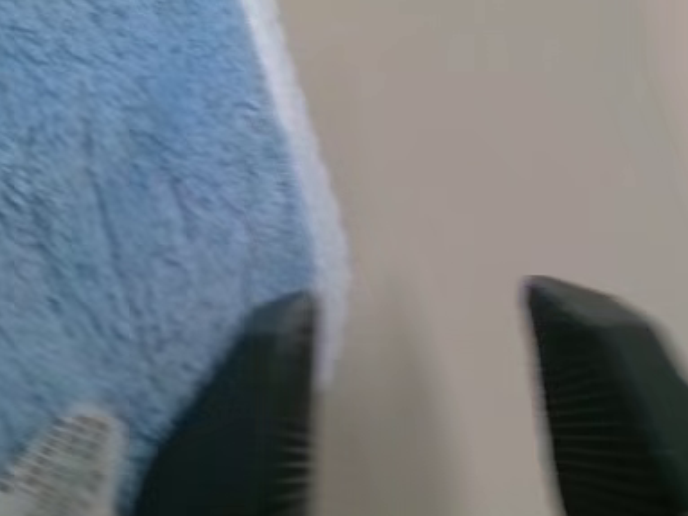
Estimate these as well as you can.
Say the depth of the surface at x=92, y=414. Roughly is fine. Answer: It's 0.08 meters away.
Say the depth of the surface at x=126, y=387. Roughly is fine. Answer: It's 0.08 meters away.
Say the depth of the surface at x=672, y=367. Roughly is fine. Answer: It's 0.07 meters away.
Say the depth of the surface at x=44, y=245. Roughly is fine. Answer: It's 0.09 meters away.
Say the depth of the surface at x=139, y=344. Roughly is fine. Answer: It's 0.09 meters away.
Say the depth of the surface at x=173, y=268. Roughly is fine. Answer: It's 0.10 meters away.
